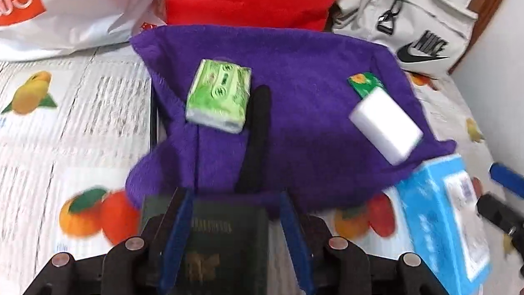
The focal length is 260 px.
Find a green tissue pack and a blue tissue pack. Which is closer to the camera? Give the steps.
Green tissue pack: at (218, 97), depth ≈ 22.6 cm
Blue tissue pack: at (438, 196), depth ≈ 18.3 cm
Depths: 18.3 < 22.6
Closer to the camera: blue tissue pack
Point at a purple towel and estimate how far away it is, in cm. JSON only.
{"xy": [319, 157], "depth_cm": 24.8}
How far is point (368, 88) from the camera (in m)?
0.307
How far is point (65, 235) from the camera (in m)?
0.164
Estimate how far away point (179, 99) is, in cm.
24.5
